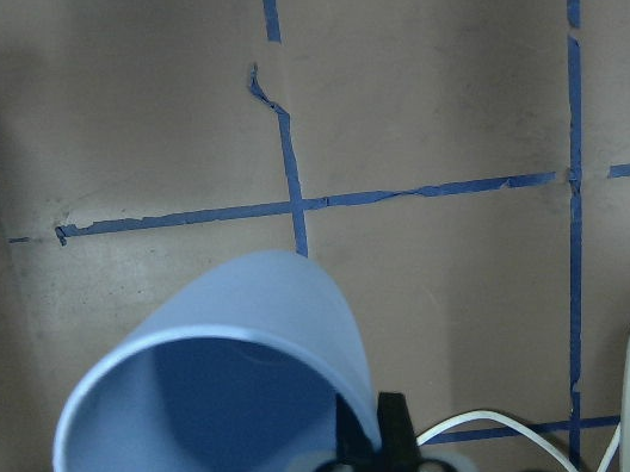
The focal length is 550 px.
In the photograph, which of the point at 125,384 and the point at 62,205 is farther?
the point at 62,205

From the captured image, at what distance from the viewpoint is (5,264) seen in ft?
1.600

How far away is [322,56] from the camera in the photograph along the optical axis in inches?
17.14

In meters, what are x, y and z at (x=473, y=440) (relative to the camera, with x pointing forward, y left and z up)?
(0.522, -0.150, -0.194)

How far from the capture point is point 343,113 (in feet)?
1.466

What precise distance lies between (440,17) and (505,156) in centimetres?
12.4

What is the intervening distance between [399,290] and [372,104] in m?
0.163

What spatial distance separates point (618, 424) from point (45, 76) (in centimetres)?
59.3

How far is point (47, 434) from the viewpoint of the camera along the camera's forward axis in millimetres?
532

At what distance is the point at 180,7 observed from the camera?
16.88 inches

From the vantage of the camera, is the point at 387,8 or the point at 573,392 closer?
the point at 387,8

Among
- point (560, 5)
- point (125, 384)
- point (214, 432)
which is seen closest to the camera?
point (125, 384)

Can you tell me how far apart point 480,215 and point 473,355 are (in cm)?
13.1

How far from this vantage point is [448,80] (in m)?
0.438

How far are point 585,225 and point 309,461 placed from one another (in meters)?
0.417

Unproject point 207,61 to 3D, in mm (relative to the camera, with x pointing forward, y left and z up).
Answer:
(439, 86, 139)

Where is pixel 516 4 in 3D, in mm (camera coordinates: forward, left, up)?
(421, -157, 181)

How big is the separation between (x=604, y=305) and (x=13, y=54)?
54.0 centimetres

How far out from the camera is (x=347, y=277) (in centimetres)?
48.3

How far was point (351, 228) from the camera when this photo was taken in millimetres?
472

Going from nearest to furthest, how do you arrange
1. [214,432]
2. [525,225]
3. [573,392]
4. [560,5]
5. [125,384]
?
[125,384] < [214,432] < [560,5] < [525,225] < [573,392]

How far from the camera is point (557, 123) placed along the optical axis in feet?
1.456

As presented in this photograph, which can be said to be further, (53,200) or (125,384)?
(53,200)
